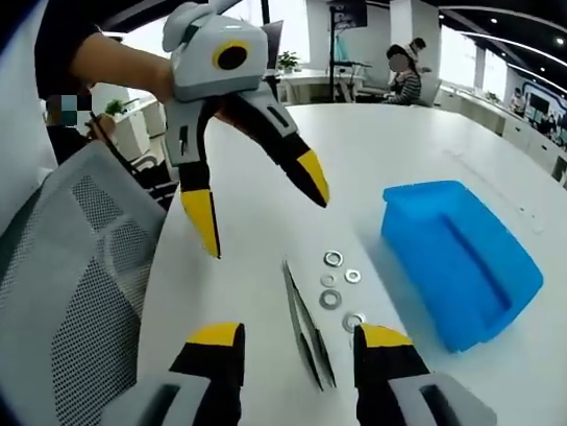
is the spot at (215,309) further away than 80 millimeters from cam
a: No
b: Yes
b
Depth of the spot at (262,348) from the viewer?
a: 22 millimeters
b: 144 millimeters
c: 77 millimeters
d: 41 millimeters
b
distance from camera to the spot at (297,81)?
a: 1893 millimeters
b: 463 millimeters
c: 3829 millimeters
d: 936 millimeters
a
